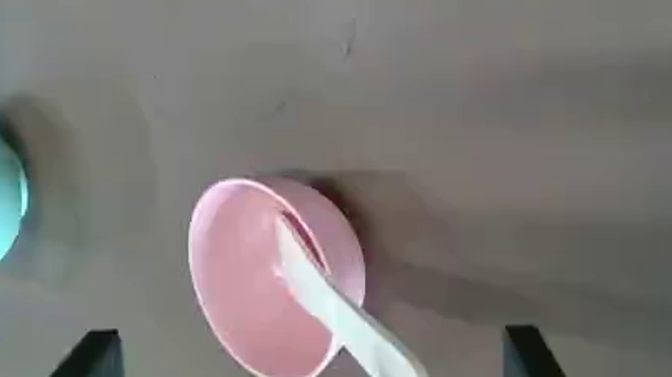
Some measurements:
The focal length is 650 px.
(1) The gripper needs to line up with the wooden spoon @ x=362, y=329; what side-to-side move does that take in centimetres? Use a full sentence.
Solution: To line the gripper up with the wooden spoon @ x=362, y=329, it needs to move 1.2 cm to the right.
(2) Which direction, left or right, aligns the end effector with the pink bowl @ x=272, y=277? Use a full sentence.
Solution: Aligning the TCP with the pink bowl @ x=272, y=277 requires a shift to the left.
(3) Estimate how much forward motion is left before the fingertips draw even with the wooden spoon @ x=362, y=329. Answer in centimetres. Use a full sentence.
Solution: Measured along the approach axis, the fingertips are short of the wooden spoon @ x=362, y=329 by 11.3 cm.
(4) What's the forward offset of the pink bowl @ x=272, y=277 from the fingertips along the tool axis in centimetres? Use a full sentence.
Solution: Looking down the gripper's axis, the fingertips are behind the pink bowl @ x=272, y=277 by 24.9 cm.
